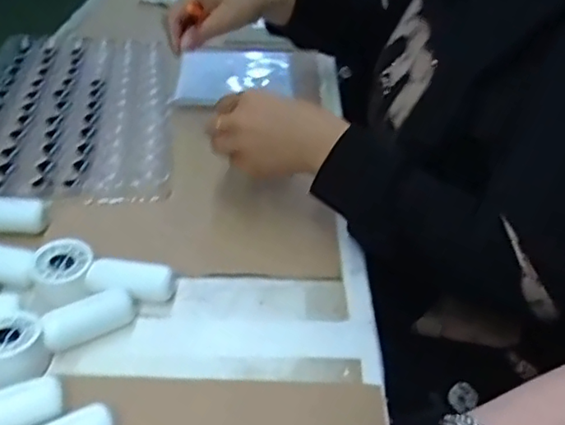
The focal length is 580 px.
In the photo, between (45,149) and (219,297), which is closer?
(219,297)

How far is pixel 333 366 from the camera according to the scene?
17.37 inches

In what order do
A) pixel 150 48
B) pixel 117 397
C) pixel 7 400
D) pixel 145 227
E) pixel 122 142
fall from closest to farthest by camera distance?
1. pixel 7 400
2. pixel 117 397
3. pixel 145 227
4. pixel 122 142
5. pixel 150 48

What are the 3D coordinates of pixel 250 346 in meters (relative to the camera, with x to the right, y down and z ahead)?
(-0.024, 0.103, 0.451)

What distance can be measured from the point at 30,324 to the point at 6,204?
0.154m

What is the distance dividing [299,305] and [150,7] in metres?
0.757

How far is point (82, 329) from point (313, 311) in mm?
179

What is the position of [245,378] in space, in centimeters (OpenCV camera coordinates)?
(-2.7, 12.1, 42.9)

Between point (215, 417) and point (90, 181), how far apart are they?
29.6cm

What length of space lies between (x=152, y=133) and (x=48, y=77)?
0.676ft

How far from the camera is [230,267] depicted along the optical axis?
0.605 meters

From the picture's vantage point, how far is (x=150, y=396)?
413mm

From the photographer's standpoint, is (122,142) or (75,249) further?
(122,142)

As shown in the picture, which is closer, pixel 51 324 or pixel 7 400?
pixel 7 400

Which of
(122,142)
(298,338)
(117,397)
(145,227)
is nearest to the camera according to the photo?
(117,397)

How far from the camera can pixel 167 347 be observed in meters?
0.448

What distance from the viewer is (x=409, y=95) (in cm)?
56.1

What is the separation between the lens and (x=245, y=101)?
528mm

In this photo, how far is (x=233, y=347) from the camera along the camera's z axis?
1.475 feet

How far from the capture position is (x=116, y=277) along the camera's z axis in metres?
0.478

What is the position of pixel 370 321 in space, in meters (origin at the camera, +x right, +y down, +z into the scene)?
(0.073, 0.089, 0.477)

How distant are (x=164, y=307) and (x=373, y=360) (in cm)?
17.3

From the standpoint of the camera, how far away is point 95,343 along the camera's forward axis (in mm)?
451
